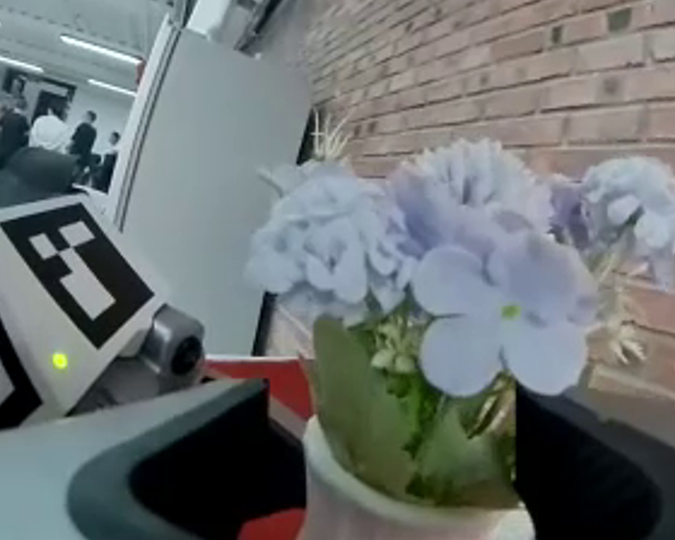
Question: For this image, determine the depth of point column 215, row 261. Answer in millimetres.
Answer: 1168 mm

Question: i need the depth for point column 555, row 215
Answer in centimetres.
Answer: 7.5 cm

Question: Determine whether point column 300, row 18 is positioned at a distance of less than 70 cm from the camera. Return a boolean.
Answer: false

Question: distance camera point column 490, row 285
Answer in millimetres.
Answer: 70 mm

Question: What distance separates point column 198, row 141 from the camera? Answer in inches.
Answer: 41.1 in

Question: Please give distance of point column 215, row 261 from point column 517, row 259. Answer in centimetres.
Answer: 118.1 cm

